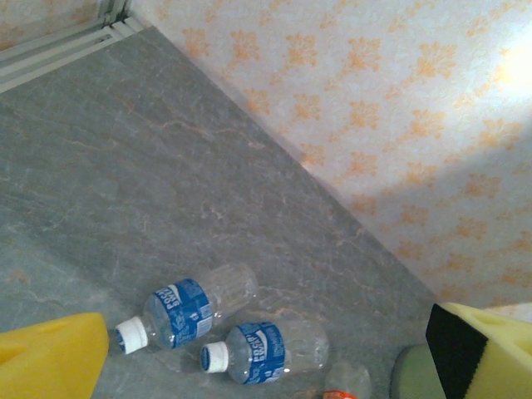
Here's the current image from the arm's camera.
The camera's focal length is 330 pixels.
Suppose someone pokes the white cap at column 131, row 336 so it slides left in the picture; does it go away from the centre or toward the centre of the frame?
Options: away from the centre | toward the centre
away from the centre

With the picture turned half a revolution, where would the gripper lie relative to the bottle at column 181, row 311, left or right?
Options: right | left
left

